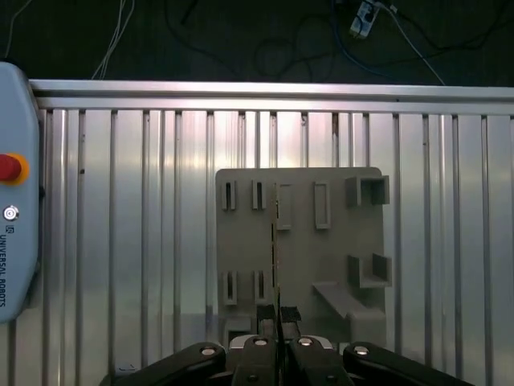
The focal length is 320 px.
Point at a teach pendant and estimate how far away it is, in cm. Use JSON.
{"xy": [16, 241], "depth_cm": 35.2}
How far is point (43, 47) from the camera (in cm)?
120.4
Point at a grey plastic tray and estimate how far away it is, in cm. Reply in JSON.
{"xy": [329, 257], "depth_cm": 39.0}
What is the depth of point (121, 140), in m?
0.394
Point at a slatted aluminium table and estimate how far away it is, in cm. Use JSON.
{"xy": [144, 241], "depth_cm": 39.3}
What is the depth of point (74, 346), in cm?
38.3
